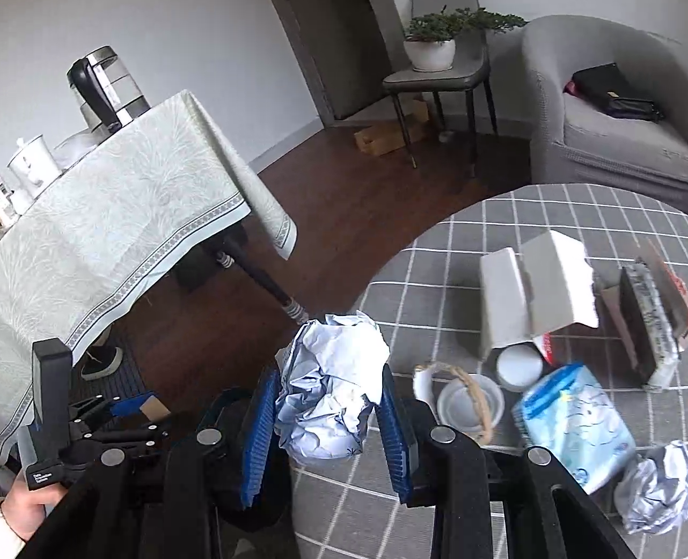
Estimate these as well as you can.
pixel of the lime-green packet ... Not in the image
blue plastic packet pixel ... (572, 424)
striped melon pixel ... Not visible
range the point at (130, 180) to the kettle at (105, 87) ... 25.2 cm
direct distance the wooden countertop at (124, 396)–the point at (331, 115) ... No wooden countertop in view
potted plant position in the image ... (433, 44)
depth separation the point at (504, 357) to the point at (242, 233) ... 122.4 cm
